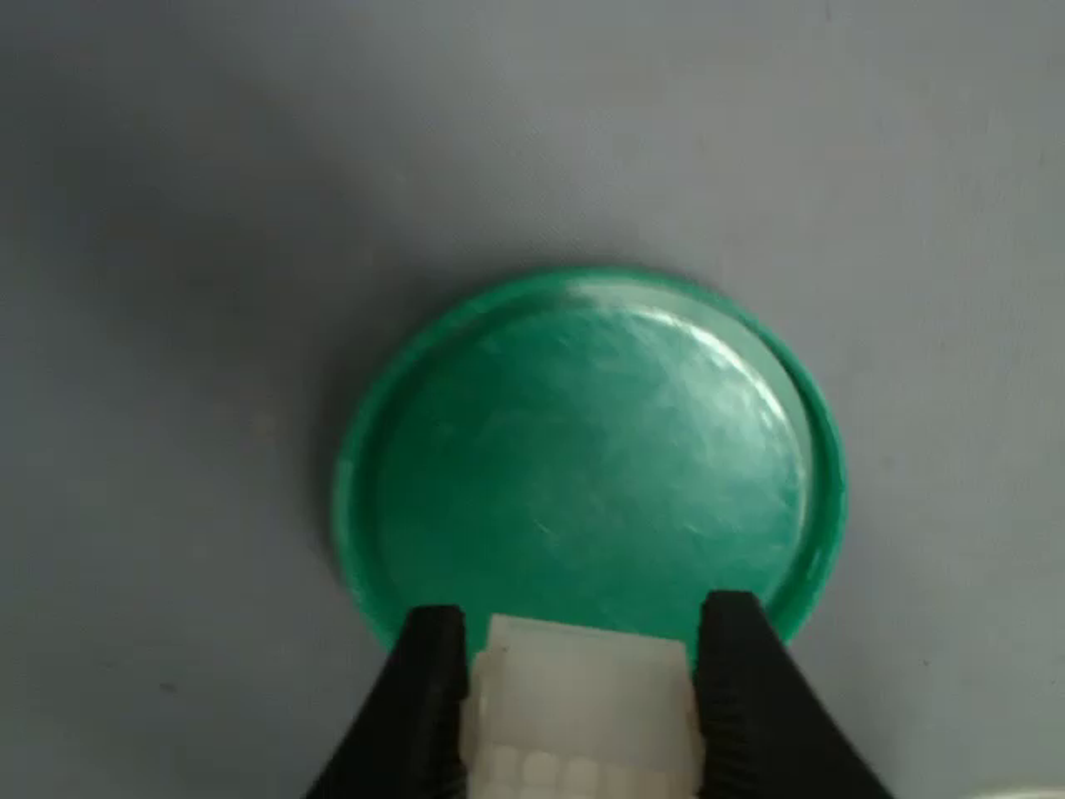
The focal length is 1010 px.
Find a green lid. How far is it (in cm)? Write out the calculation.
Pixel: (593, 448)
Edges: (340, 460), (841, 460)
Size in the image = 841 − 340 = 501 px
Physical size ≈ 8.8 cm
Distance = focal length × physical size ÷ size in the image = 1010 × 8.8 ÷ 501 = 17.7 cm
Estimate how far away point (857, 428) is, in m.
0.178
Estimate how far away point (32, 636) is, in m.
0.191
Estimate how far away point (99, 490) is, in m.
0.181
